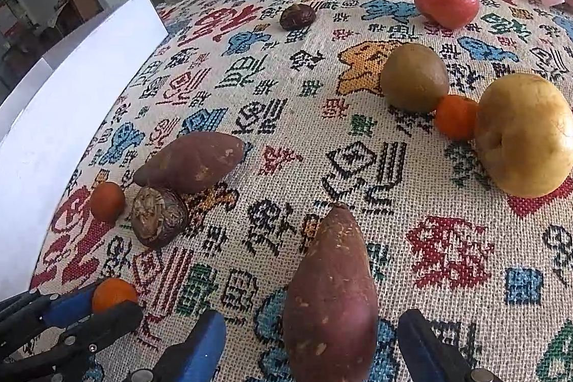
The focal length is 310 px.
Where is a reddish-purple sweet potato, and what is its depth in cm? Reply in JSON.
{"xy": [331, 305], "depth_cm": 11.3}
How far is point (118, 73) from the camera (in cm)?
30.6
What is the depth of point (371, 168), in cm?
18.3
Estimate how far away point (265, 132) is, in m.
0.217
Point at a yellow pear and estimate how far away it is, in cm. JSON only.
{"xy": [525, 135], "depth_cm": 11.4}
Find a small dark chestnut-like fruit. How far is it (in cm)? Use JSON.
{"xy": [298, 17], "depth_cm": 28.0}
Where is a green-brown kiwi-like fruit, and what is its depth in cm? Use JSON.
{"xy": [414, 77], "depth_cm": 17.0}
